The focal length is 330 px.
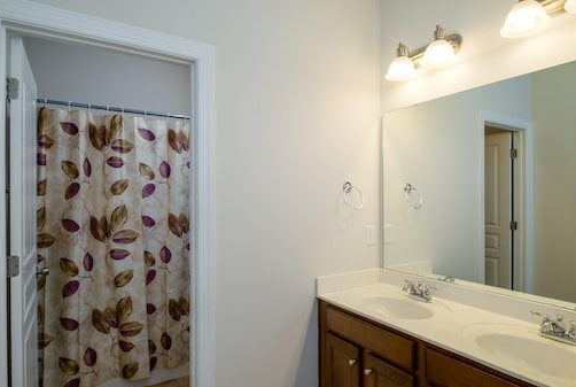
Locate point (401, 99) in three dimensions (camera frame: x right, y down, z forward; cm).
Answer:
(73, -60, 217)

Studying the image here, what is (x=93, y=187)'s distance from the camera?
91.2 inches

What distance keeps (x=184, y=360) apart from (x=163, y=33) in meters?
2.32

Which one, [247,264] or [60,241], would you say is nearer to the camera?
[247,264]

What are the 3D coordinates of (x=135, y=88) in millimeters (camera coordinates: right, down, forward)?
(-1252, -853, 2778)

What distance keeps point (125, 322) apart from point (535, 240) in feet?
8.47

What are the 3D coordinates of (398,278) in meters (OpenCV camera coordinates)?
(0.72, 0.56, 2.12)

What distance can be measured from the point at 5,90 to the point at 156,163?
1218 mm

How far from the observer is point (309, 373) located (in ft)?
6.47

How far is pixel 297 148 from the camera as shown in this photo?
1.94m

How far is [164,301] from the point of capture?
2.54 m

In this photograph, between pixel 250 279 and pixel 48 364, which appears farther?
pixel 48 364

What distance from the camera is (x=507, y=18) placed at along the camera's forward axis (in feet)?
5.05

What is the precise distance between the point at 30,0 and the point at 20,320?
4.21ft

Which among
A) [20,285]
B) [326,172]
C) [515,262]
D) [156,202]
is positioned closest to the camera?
[20,285]

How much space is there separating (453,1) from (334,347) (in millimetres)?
2038

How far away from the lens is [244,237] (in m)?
1.76

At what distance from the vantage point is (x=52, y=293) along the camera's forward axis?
2186 millimetres

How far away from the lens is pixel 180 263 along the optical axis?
2.62 meters

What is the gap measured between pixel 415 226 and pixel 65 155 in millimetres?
2358

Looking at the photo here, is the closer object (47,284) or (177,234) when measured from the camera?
(47,284)

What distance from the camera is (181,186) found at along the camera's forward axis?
2.63 metres

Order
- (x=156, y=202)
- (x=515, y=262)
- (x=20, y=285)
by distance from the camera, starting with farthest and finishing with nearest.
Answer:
(x=156, y=202), (x=515, y=262), (x=20, y=285)
